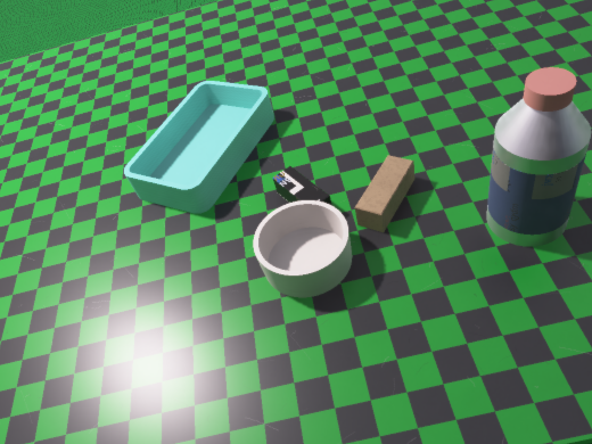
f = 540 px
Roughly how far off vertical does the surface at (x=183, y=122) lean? ~1 degree
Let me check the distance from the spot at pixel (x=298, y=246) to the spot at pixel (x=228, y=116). ~22 centimeters
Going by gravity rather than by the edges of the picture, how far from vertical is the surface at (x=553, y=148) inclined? ~34 degrees
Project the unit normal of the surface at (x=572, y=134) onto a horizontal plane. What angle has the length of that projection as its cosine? ~34 degrees
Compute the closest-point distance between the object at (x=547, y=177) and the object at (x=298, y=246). ~12 centimeters
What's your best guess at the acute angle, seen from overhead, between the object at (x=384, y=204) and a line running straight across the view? ~60 degrees
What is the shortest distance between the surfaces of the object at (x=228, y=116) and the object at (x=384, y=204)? ~15 centimeters
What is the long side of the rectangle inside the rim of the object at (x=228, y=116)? ~15 centimeters
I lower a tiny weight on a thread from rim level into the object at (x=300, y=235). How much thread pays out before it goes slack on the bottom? ~3 centimeters
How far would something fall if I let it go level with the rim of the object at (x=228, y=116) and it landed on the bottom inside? ~3 centimeters
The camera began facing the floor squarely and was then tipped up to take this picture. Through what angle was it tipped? ~43 degrees
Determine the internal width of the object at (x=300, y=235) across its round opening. ~7 centimeters
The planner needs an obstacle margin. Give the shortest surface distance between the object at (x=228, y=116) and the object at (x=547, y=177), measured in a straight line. ~25 centimeters
